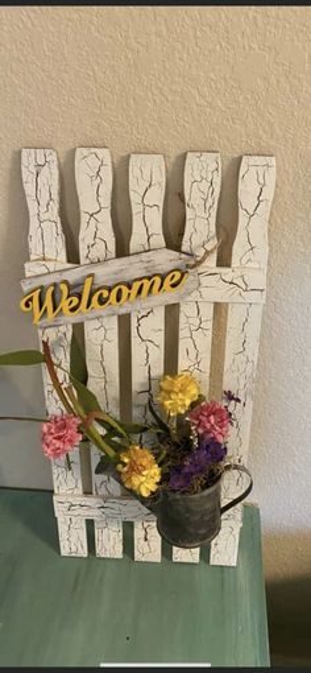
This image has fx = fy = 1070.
camera range to the welcome sign seen at column 110, row 287 - 931 mm
the white fence slat seen at column 99, row 326 breadth - 24 mm
the welcome sign seen at column 110, row 287 or the white fence slat seen at column 99, row 326 larger - the white fence slat
the word "welcome" max extent - 147 mm
the white fence slat seen at column 99, row 326 distance from lens - 956 mm
distance from the galvanized metal watering can seen at column 195, row 512 to the white fence slat seen at column 99, row 326 - 185 mm
